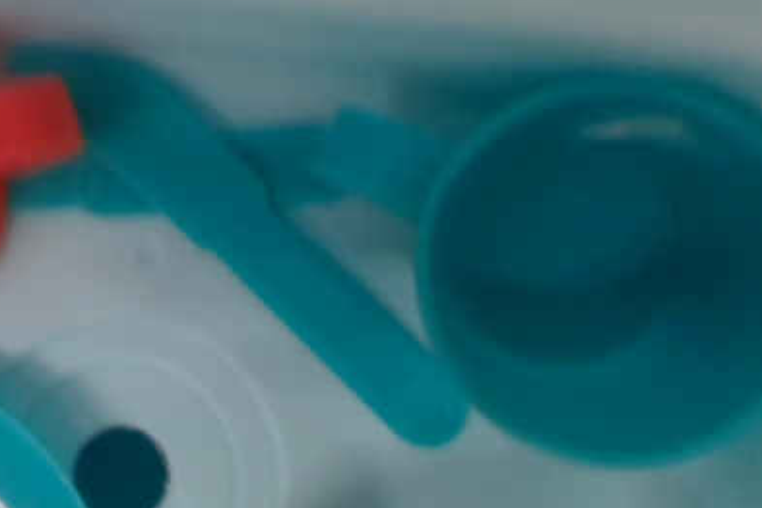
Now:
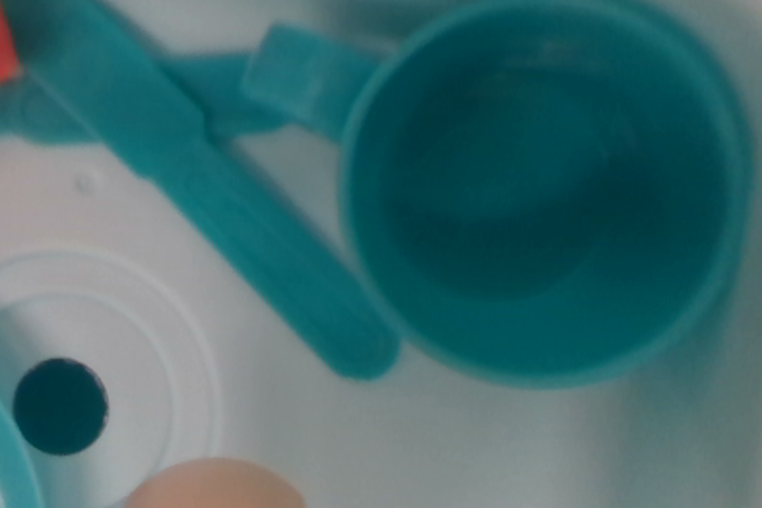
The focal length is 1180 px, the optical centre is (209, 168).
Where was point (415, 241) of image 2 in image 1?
[478, 312]
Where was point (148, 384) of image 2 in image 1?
[209, 455]
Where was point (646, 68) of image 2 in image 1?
[721, 155]
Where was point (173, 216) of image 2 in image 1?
[234, 287]
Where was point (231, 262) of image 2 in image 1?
[293, 334]
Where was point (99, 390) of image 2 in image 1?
[161, 458]
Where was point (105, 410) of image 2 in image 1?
[166, 477]
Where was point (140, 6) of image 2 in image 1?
[200, 79]
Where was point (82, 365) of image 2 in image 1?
[143, 433]
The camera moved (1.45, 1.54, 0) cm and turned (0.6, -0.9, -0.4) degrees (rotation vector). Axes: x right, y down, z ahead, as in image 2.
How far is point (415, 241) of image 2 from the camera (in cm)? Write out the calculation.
Same point in image 1: (478, 312)
Lens distortion: small
Without the rotation = (478, 312) rotated by (-0.6, 0.9, 0.4) degrees = (497, 327)
Disparity in y = 327 − 241 = 86 px
Pixels from centre = 327 − 168 = 159 px
Depth = (focal length × move down − pixels from centre × move ahead) / disparity = (1180 × 1.54 − 159 × 0) / 86 = (1817.2 − 0) / 86 = 1817.2 / 86 = 21.1 cm
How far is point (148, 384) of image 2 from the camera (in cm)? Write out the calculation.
Same point in image 1: (209, 455)
Lens distortion: small
Without the rotation = (209, 455) rotated by (-0.6, 0.9, 0.4) degrees = (226, 468)
Disparity in y = 468 − 384 = 84 px
Pixels from centre = 468 − 168 = 300 px
Depth = (focal length × move down − pixels from centre × move ahead) / disparity = (1180 × 1.54 − 300 × 0) / 84 = (1817.2 − 0) / 84 = 1817.2 / 84 = 21.6 cm
